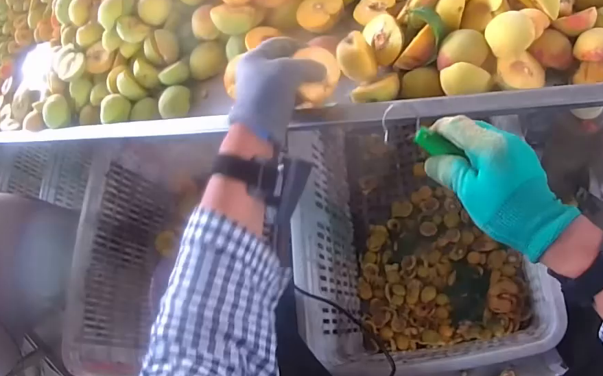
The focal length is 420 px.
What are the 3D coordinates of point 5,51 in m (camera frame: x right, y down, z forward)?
(-0.908, -0.340, 0.995)

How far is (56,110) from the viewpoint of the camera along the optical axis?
2.304 feet

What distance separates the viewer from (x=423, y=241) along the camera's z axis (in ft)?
2.629

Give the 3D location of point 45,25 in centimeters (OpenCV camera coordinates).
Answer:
(-70.5, -38.5, 92.2)

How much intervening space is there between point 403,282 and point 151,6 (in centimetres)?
67.4

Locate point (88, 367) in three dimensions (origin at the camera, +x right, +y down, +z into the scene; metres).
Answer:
(-0.451, 0.396, 0.752)

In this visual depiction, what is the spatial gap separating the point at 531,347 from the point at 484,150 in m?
0.317

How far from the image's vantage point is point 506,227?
288 millimetres

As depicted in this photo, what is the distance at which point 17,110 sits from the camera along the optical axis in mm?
854

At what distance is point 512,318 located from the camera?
67.8 centimetres

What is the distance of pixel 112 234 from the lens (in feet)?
2.901

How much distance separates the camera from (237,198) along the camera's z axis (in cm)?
36.9

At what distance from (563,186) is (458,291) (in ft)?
0.950

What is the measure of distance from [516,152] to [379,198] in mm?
595

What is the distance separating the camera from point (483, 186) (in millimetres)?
295

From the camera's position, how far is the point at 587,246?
0.844 ft
